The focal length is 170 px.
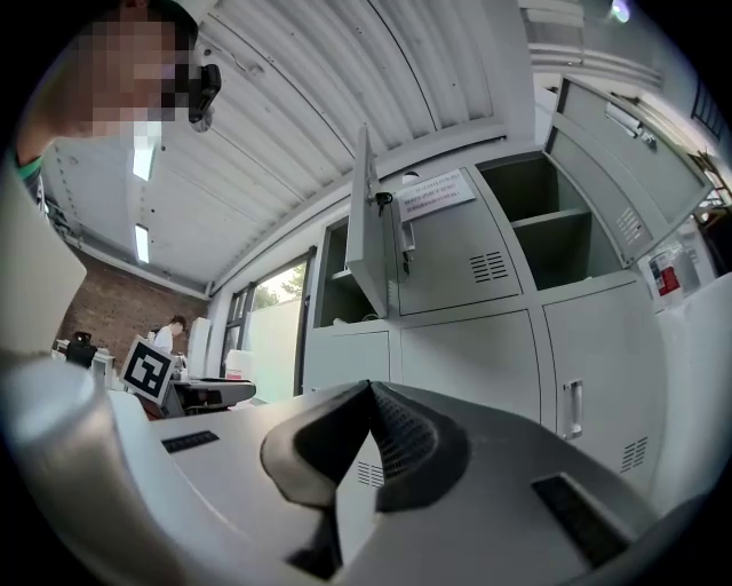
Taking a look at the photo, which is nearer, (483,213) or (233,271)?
(483,213)

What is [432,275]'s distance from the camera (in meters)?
0.381

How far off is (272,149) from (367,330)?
1773mm

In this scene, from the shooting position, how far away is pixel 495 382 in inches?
9.85

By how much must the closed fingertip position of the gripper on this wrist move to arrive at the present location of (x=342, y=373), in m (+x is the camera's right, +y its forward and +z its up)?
(-0.061, 0.316, -0.143)

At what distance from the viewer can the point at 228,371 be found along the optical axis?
1240 mm

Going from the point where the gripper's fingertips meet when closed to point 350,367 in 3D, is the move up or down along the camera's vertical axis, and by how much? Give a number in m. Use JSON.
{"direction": "down", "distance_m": 0.123}

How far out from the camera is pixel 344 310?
68.8 centimetres

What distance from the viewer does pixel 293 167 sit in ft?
4.369

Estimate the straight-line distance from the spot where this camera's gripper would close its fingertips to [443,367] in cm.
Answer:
26.6

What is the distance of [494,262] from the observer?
1.031 feet

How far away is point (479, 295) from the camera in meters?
0.314

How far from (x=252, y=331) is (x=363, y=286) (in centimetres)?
294.9

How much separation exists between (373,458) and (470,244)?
1.747ft

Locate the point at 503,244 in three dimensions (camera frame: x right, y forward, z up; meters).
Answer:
(0.295, 0.312, 0.117)

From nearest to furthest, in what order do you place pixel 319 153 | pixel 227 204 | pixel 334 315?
pixel 334 315 → pixel 319 153 → pixel 227 204

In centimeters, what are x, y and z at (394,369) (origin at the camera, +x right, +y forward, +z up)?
(5.5, 36.0, -15.6)

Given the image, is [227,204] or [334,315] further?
[227,204]

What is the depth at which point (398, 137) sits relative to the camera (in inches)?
44.15

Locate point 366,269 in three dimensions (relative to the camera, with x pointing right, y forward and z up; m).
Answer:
(-0.003, 0.202, 0.033)

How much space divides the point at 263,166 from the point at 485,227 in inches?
75.42

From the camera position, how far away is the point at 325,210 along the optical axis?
64.03 inches

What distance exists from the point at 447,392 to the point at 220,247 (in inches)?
136.10

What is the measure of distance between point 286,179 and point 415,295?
6.034ft

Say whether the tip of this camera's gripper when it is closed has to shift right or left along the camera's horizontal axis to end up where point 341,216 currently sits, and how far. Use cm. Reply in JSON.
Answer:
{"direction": "left", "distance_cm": 10.4}

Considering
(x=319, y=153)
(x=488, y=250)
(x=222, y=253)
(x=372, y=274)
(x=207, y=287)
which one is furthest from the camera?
(x=207, y=287)

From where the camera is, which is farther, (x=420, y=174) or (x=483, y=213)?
(x=420, y=174)
